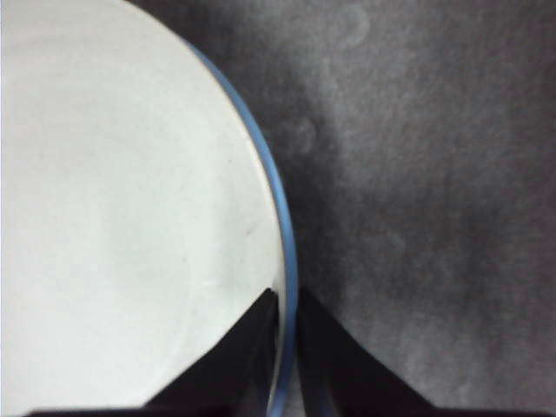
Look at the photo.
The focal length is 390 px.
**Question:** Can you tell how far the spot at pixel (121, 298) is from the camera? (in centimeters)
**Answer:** Roughly 15.7 cm.

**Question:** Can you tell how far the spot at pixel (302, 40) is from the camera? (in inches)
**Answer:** Roughly 5.8 in.

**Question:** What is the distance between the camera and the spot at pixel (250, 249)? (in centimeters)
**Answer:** Roughly 13.7 cm.

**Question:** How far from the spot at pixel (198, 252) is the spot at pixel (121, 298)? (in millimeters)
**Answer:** Roughly 40 mm.

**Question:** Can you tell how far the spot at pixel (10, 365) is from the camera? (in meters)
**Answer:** Roughly 0.170 m.

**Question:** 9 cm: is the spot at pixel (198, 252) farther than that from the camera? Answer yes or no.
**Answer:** Yes.

